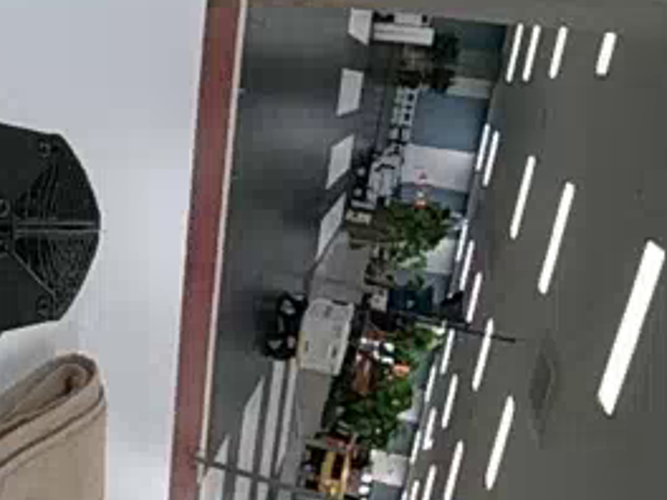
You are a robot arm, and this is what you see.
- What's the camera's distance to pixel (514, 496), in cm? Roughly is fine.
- 607 cm
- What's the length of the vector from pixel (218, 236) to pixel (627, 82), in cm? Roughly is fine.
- 401 cm
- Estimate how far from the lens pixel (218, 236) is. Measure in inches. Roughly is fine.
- 127 in
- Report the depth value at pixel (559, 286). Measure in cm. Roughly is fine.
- 595 cm
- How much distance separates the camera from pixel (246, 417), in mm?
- 4871 mm
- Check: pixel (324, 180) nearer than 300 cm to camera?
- no
